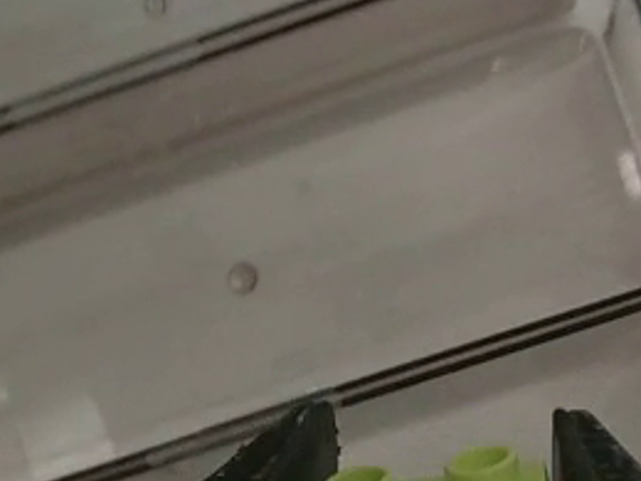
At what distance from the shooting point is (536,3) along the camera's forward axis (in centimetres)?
26.0

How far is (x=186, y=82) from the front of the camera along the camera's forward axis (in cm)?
27.8

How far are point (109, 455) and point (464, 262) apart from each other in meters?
0.11

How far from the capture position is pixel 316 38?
0.891ft

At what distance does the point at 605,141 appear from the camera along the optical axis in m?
0.25

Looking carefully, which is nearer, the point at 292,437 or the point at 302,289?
the point at 292,437

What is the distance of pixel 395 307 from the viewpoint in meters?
0.26

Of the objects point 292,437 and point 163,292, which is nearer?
point 292,437

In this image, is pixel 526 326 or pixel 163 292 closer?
pixel 526 326

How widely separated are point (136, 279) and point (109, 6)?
0.251ft

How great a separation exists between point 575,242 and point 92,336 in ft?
0.44

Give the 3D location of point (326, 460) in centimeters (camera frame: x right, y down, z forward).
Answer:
(0.1, 3.1, 13.4)

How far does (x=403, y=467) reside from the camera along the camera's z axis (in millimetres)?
255

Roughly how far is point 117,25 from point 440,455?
148mm

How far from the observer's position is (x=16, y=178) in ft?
0.94

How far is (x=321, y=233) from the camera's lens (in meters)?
0.27

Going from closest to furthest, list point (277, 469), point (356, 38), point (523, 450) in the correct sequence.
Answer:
point (277, 469) < point (523, 450) < point (356, 38)

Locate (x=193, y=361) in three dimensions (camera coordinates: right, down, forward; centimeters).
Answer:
(-3.4, 3.3, 27.1)

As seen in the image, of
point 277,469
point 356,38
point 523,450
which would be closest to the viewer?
point 277,469

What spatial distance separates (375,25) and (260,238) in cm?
6.6

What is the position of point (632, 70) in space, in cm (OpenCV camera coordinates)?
(8.3, -4.6, 25.3)

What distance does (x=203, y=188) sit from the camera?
0.28 meters

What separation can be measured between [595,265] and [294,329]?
8.3 cm
